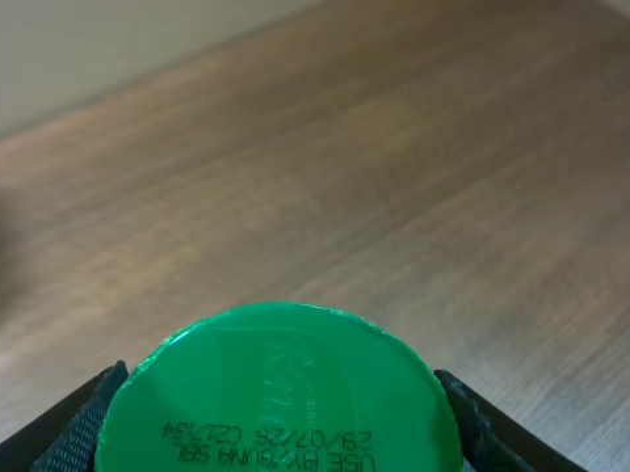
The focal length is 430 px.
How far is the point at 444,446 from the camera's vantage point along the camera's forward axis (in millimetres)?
72

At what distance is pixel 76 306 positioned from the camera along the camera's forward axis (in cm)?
26.0

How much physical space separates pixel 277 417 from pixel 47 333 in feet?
0.79

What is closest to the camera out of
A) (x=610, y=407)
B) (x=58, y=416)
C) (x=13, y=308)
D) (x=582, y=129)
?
(x=58, y=416)

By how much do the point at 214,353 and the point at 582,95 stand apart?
0.47 metres

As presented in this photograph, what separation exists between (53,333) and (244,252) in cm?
13.1

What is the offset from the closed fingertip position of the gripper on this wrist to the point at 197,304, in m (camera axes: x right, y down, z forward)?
(-0.069, 0.010, 0.177)

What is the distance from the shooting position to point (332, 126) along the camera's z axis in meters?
0.36

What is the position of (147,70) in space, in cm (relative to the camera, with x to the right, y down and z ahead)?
(-15.1, -14.9, 37.0)

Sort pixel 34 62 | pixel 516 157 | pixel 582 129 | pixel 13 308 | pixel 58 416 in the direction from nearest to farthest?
pixel 58 416, pixel 13 308, pixel 34 62, pixel 516 157, pixel 582 129

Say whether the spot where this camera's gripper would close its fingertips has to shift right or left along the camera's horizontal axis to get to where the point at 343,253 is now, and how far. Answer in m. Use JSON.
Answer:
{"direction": "right", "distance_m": 0.027}

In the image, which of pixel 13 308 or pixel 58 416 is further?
pixel 13 308

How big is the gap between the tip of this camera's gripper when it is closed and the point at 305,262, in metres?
0.20

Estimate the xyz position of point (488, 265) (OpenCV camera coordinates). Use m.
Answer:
(0.124, 0.021, 0.315)

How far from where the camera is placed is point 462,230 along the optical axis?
1.076ft

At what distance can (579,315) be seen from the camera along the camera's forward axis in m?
0.30

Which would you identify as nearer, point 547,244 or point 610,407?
point 610,407

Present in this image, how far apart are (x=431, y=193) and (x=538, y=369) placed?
0.14 meters

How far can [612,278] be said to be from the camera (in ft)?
1.06

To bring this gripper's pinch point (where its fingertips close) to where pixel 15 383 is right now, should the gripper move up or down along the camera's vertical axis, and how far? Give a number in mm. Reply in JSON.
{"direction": "down", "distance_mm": 52}

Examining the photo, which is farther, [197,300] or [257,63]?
[257,63]

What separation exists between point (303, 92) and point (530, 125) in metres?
0.20

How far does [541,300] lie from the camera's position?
0.31m

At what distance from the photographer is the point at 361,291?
0.29 metres

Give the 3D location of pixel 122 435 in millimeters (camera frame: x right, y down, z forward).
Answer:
(-31, 33, 67)

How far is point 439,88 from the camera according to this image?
15.95 inches

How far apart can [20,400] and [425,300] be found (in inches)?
10.11
